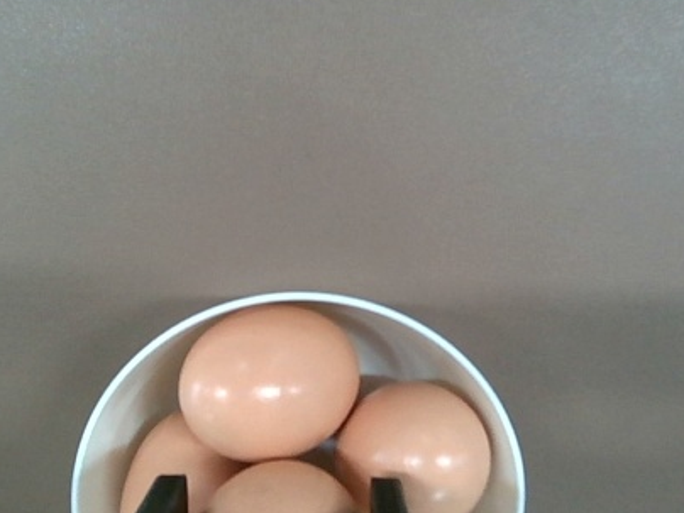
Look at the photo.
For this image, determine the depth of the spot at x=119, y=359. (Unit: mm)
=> 208
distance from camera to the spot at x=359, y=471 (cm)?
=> 17.4
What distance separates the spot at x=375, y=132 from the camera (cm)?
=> 20.2
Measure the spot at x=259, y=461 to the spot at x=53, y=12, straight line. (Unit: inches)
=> 5.6
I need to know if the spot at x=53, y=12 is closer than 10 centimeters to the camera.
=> no
